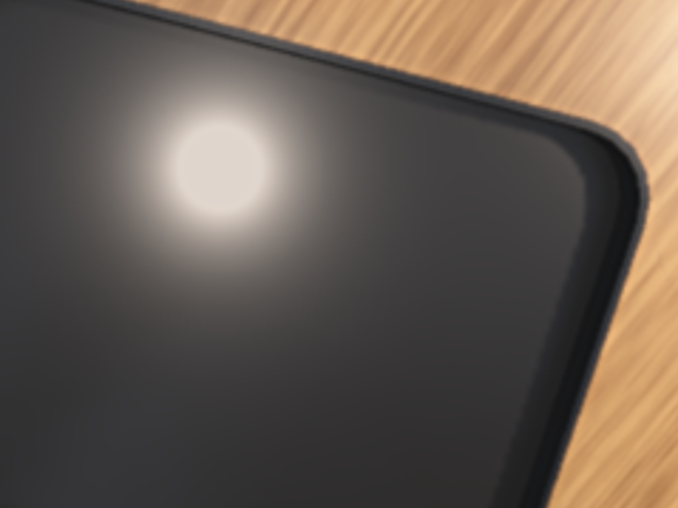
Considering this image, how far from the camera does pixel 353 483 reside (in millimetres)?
349

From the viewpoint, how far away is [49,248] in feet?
1.056

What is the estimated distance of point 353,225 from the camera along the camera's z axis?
1.098 feet

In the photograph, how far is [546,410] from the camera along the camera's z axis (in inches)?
13.96

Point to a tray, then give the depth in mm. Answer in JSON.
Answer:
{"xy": [236, 313], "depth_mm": 334}

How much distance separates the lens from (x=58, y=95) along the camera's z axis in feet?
1.033

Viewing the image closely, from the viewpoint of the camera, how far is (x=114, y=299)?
0.327 metres
